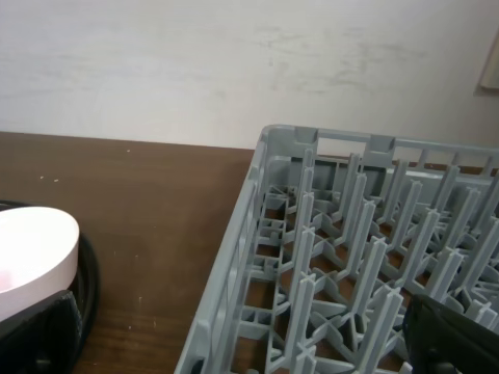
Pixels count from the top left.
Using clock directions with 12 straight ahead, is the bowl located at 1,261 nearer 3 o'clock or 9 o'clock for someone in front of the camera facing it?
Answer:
3 o'clock
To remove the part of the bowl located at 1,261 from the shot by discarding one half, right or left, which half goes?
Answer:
Left
